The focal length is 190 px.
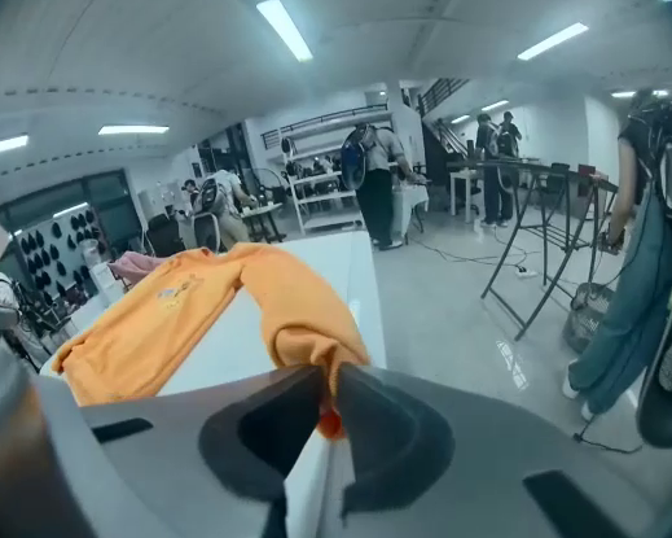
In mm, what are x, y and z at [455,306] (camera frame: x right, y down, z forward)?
(842, 265, 1253)

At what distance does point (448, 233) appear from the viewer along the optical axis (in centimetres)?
240.9

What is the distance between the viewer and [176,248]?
2164 millimetres

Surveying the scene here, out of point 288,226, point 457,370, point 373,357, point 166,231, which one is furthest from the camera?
point 288,226

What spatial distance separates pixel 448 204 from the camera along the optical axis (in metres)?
3.501

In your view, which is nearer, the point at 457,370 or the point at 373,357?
the point at 373,357

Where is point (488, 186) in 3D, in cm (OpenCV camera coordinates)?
(212.4, -114.6, 220.6)

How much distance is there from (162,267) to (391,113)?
377.5 centimetres

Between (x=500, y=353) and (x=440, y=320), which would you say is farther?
(x=440, y=320)

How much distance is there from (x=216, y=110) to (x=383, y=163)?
11.430 ft

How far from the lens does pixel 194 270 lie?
1.525 feet

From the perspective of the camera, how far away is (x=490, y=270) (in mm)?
1520

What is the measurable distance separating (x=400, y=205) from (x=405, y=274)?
2.756 feet

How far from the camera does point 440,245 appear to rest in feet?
7.031

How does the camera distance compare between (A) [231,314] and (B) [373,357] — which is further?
(A) [231,314]

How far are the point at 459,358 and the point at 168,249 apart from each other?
127.19 inches

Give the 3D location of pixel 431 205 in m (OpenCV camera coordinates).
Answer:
(1.918, -1.266, 3.600)

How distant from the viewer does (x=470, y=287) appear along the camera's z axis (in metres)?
1.393

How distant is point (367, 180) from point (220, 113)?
11.402ft

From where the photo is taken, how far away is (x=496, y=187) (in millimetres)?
2146

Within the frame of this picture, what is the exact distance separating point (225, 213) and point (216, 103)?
8.705ft

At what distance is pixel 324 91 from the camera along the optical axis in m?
3.132

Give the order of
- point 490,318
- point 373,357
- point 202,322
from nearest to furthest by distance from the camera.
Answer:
point 373,357 → point 202,322 → point 490,318
